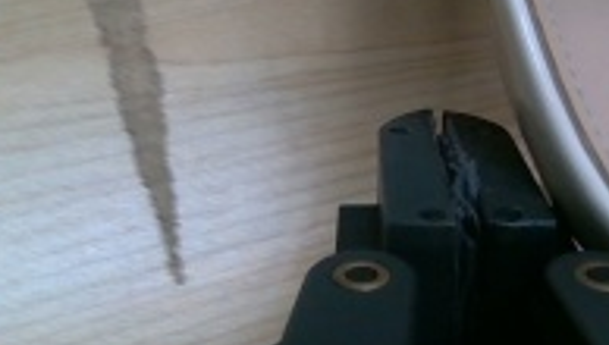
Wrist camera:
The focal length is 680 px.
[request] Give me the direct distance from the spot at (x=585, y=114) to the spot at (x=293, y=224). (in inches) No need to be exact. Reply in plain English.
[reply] 2in
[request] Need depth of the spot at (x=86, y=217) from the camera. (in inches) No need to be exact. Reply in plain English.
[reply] Somewhere near 5in.
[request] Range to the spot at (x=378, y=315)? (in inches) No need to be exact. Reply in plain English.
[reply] About 3in.
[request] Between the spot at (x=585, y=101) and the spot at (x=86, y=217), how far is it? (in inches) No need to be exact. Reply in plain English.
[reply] I'd say 3in.
